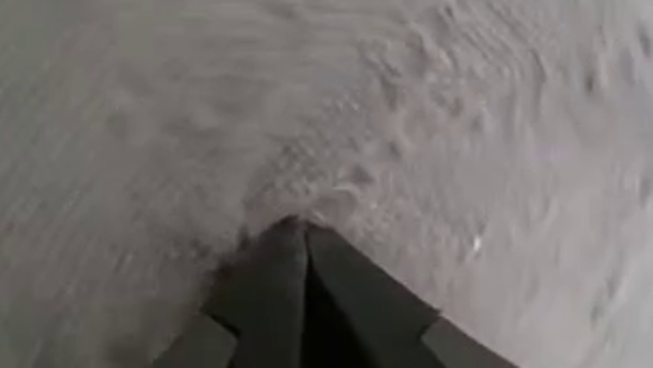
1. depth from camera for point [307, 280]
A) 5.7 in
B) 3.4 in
B
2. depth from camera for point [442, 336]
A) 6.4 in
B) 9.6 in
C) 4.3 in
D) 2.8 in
D
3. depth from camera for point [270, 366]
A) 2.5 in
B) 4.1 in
A
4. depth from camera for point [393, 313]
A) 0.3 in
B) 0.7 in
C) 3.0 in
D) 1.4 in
C
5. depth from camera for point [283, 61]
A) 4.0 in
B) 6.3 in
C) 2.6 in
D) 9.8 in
A
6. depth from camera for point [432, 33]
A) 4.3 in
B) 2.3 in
A
